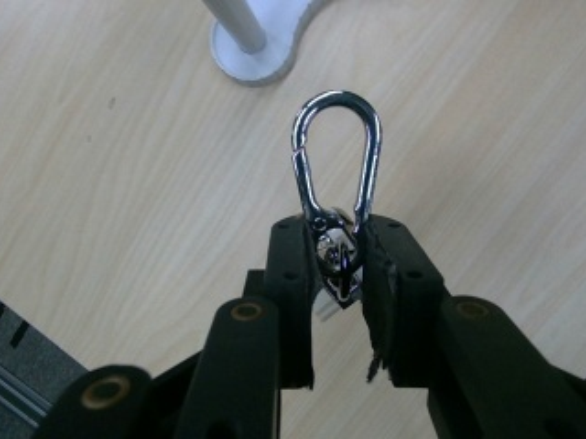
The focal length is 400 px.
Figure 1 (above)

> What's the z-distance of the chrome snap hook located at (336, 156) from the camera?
280 mm.
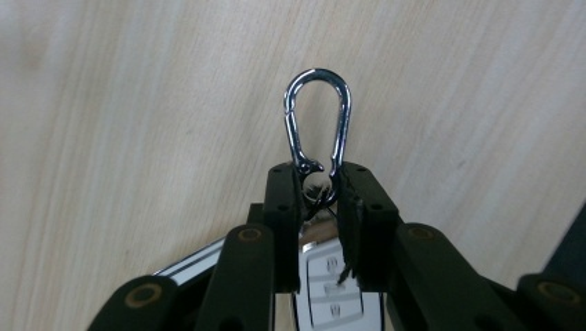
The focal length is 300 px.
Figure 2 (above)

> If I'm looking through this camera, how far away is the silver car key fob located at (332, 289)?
127 mm.
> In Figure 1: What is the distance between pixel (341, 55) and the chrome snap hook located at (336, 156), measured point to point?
69 mm.
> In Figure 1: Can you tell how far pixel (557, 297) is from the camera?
264 mm.
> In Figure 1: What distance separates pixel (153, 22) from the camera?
293 mm.
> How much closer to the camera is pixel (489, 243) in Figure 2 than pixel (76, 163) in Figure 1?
174 mm.
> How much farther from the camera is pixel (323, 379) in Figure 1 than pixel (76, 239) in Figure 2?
153 mm.
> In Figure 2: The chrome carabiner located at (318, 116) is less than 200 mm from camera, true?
Yep.
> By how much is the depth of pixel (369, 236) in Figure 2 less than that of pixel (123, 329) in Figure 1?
240 mm.
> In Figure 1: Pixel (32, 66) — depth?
310 mm.
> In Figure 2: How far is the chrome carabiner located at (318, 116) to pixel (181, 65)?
60 mm.
